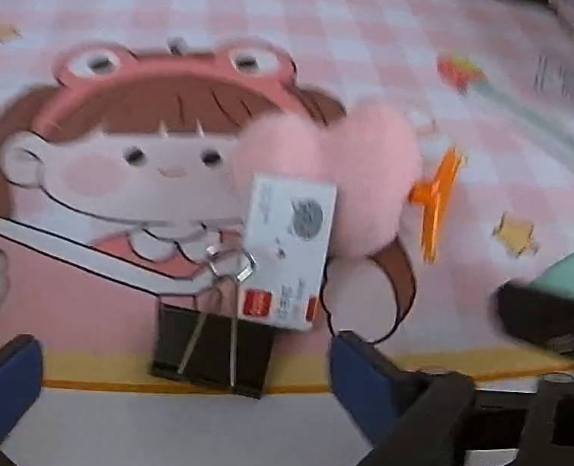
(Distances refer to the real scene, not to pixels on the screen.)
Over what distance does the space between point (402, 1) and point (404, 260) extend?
259mm

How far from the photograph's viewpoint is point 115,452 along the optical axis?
0.579 ft

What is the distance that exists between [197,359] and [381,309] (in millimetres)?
81

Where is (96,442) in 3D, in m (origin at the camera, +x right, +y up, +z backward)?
(-0.063, -0.073, -0.177)

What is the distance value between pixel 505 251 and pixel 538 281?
9.4 centimetres

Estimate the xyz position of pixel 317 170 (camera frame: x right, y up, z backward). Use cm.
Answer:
(1.2, 2.3, -21.2)

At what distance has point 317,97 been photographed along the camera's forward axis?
31.9 cm

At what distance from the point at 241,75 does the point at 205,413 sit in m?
0.202

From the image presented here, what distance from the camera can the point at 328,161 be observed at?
0.706ft

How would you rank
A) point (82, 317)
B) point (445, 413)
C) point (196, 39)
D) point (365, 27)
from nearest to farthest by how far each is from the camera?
point (445, 413), point (82, 317), point (196, 39), point (365, 27)

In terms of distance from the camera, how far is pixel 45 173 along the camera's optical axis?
0.250 meters

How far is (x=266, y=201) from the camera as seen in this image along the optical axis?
0.199 metres

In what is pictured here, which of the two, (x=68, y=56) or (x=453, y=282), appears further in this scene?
(x=68, y=56)

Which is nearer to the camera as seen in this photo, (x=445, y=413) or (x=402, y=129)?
(x=445, y=413)

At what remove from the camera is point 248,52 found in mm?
338

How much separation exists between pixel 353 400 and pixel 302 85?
23.5cm

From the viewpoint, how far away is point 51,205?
9.38 inches

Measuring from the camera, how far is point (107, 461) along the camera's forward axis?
0.174 meters

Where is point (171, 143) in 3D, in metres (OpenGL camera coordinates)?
(-0.057, 0.044, -0.276)

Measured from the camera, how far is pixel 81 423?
0.591 feet

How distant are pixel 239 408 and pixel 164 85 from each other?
0.621 feet

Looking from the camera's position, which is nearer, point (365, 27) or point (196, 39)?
point (196, 39)

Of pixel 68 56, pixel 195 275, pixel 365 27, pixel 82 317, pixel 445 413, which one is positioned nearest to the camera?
pixel 445 413
